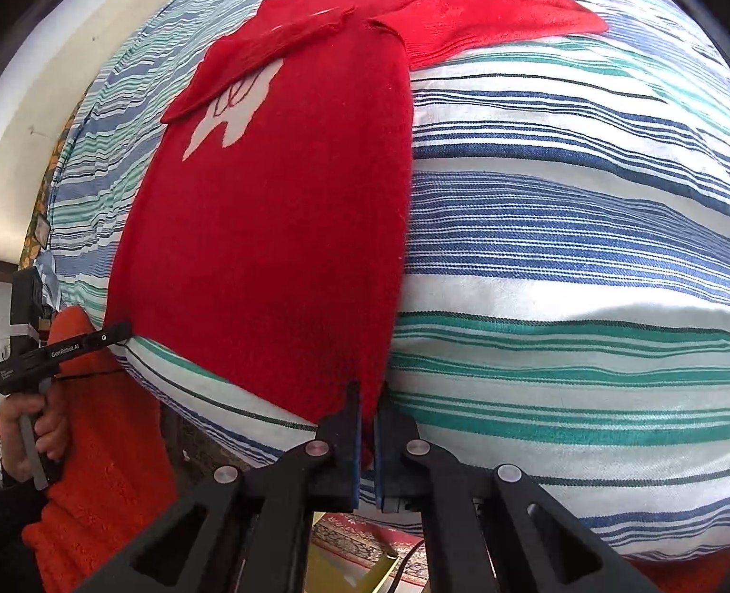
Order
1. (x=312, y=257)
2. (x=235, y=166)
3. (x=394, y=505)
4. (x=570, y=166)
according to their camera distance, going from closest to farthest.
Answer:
(x=394, y=505) < (x=570, y=166) < (x=312, y=257) < (x=235, y=166)

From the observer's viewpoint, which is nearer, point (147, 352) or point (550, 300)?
point (550, 300)

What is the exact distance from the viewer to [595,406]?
0.224 ft

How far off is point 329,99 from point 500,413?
0.575ft

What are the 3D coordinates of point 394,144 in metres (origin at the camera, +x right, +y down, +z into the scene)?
(0.013, -0.066, 0.115)

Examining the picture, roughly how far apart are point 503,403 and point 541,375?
16 millimetres

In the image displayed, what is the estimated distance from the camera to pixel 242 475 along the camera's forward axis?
6.4 cm

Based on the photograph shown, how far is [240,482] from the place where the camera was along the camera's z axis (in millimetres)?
61

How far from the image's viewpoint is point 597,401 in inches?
2.69

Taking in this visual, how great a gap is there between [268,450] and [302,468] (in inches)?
2.86

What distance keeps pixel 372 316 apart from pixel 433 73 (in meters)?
0.13

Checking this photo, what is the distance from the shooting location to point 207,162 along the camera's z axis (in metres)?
0.19

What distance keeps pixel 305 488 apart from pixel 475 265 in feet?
0.28

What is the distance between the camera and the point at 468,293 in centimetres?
9.3

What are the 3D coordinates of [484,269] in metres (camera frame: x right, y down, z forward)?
(0.040, -0.009, 0.092)

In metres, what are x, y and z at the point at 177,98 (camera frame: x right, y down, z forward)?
(-0.254, -0.277, 0.273)

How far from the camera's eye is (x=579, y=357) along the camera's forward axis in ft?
0.25

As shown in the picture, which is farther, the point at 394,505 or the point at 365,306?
the point at 365,306

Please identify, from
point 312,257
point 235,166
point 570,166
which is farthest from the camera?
point 235,166

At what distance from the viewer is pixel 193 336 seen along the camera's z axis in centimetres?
15.7

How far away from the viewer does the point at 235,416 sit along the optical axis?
13.5 cm

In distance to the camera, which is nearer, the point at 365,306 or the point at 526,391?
the point at 526,391
